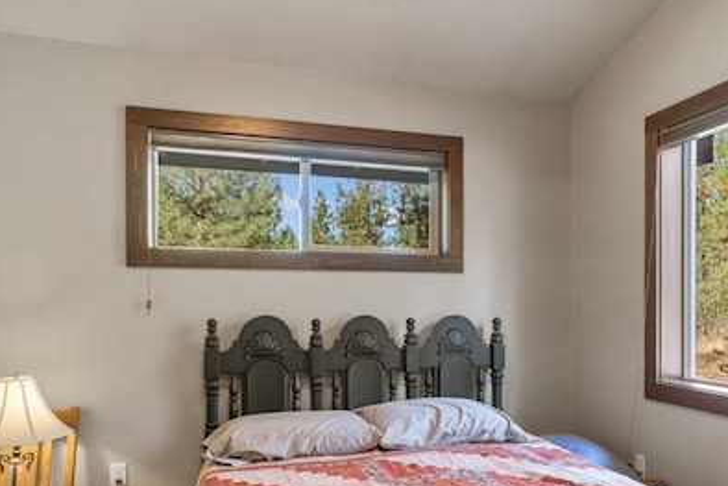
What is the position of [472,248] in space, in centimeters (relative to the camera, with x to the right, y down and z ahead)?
(63, 4, 330)

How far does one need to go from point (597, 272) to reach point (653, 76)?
107 cm

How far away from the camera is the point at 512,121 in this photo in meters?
3.44

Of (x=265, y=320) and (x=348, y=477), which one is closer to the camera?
(x=348, y=477)

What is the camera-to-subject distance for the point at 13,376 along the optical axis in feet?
8.91

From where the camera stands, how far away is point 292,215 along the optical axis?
320 centimetres

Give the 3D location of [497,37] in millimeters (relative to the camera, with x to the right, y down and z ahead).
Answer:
(696, -1041, 2998)

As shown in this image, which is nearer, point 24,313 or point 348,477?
point 348,477

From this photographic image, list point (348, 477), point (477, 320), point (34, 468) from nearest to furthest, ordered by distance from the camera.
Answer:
point (348, 477)
point (34, 468)
point (477, 320)

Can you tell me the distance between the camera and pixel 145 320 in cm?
289

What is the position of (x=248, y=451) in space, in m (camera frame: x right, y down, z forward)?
(-0.48, 0.88, 2.43)

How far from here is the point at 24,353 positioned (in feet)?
9.09

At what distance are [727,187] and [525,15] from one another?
1273 mm

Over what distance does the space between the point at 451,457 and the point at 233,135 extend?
6.29ft

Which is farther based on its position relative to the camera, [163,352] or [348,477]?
[163,352]

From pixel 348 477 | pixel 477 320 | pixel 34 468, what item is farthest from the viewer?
pixel 477 320

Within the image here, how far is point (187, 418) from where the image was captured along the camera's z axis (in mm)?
2881

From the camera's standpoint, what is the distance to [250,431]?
2506 mm

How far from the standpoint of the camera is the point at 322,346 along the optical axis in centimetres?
298

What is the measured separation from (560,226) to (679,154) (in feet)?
2.74

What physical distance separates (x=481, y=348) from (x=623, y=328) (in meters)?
0.78

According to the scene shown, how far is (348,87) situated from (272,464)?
6.48ft

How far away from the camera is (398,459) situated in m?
2.38
